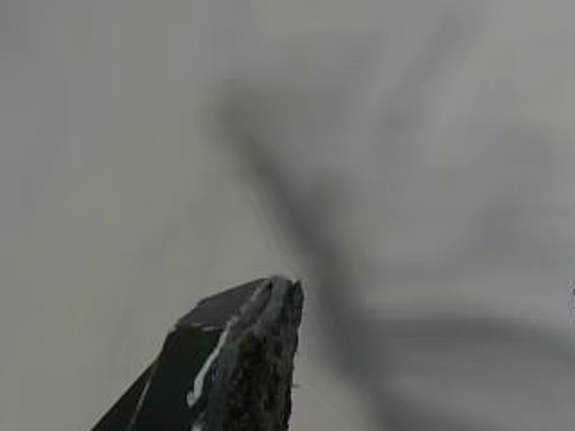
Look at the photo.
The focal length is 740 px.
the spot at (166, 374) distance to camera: 8 cm.
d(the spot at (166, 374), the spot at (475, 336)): 25 cm.
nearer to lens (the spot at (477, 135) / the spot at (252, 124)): The spot at (477, 135).
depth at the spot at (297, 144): 44 cm.
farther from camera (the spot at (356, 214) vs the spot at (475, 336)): The spot at (356, 214).
